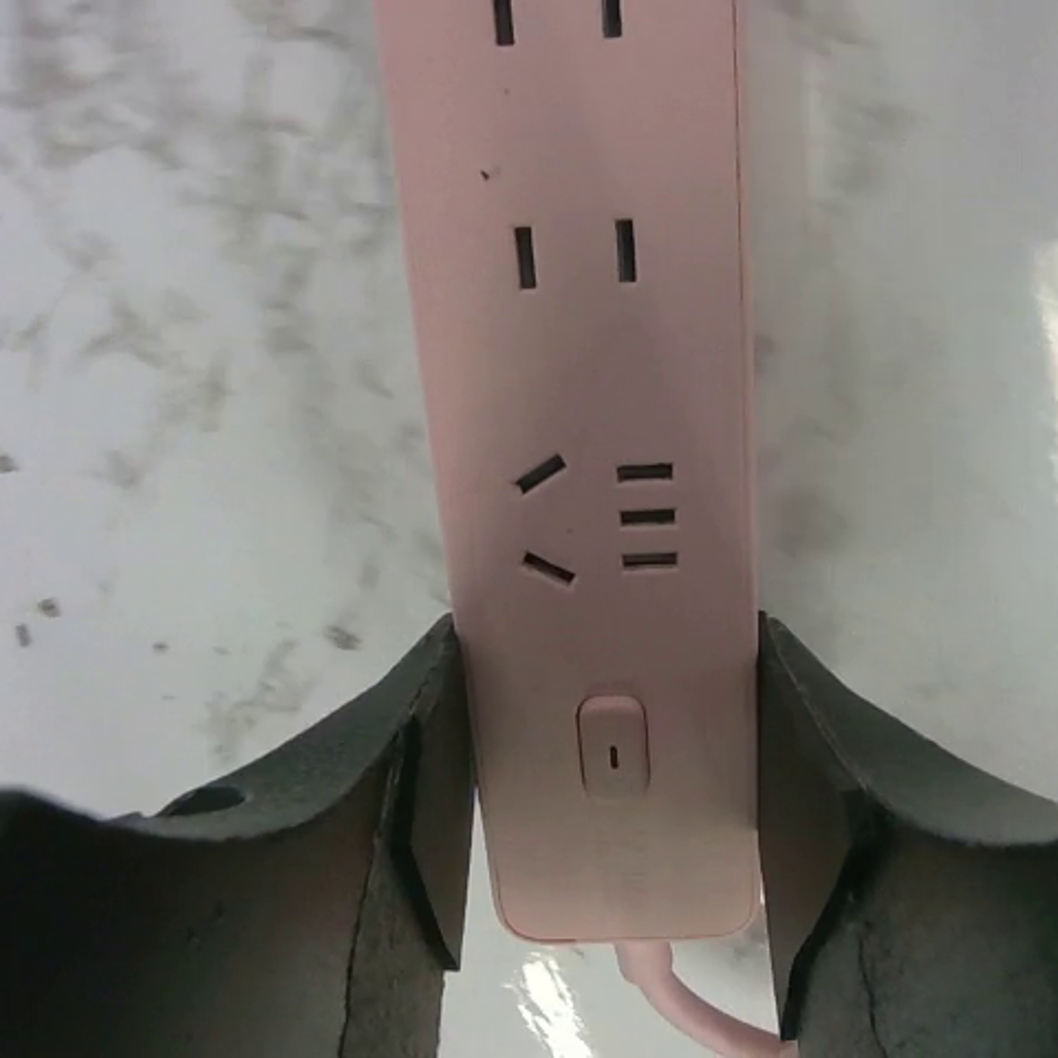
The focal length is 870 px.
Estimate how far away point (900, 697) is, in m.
0.155
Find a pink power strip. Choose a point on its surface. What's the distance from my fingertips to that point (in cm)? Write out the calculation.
Where the fingertips would meet: at (622, 640), depth ≈ 14.9 cm
Pink power strip: at (567, 131), depth ≈ 10.5 cm
Ahead = object depth - fingertip depth = 10.5 - 14.9 = -4.4 cm
Right of the fingertips ≈ -0.6 cm
Down from the fingertips ≈ -6.7 cm
Distance = √(ahead² + right² + down²) = √((-4.4)² + (-0.6)² + (-6.7)²) = 8.0 cm
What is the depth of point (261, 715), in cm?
18.5
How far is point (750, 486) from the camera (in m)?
0.118
